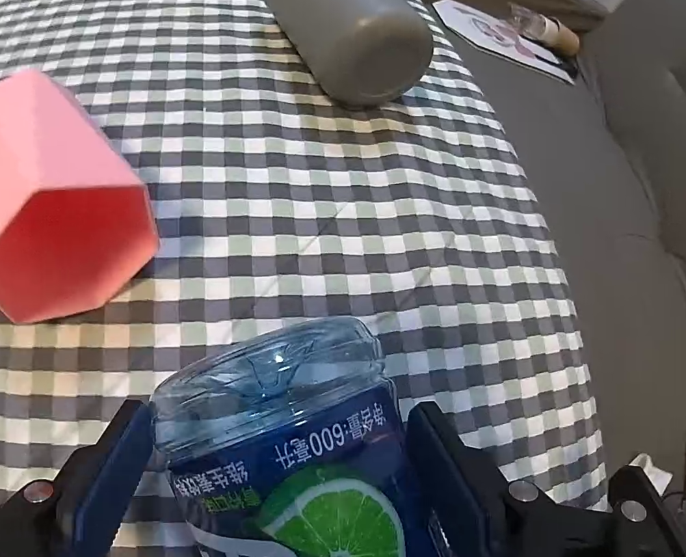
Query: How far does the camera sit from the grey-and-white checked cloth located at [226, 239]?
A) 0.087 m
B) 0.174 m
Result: B
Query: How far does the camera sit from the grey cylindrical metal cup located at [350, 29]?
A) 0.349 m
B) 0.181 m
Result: B
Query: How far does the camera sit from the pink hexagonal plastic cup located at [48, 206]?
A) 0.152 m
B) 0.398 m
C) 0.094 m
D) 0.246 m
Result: C
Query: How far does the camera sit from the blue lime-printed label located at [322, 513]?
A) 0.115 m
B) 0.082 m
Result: B
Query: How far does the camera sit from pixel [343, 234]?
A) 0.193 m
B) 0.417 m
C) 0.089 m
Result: A
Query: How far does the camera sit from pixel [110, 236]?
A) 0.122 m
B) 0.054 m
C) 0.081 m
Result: A
